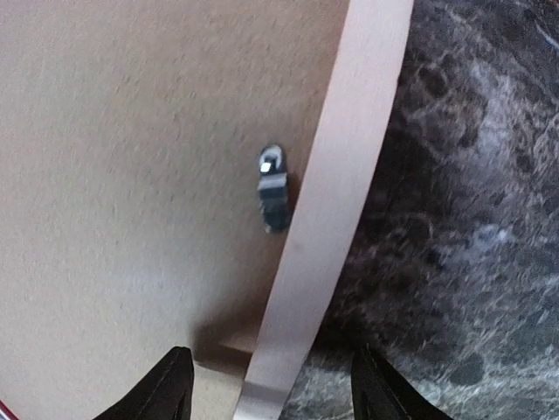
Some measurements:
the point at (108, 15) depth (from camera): 3.4 inches
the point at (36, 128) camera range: 4.0 inches
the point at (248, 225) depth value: 3.5 inches
